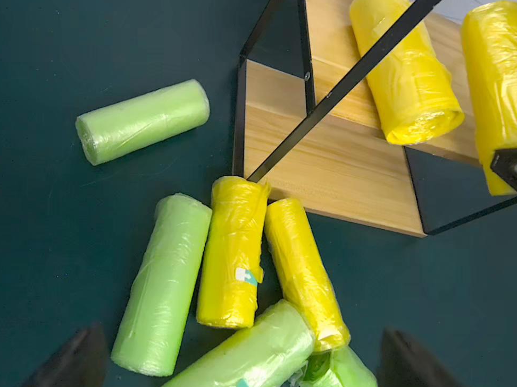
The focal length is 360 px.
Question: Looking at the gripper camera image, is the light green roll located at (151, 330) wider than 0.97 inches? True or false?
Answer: true

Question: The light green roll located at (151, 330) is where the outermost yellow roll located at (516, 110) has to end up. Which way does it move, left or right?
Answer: left

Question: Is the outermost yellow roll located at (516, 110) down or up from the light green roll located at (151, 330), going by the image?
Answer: up

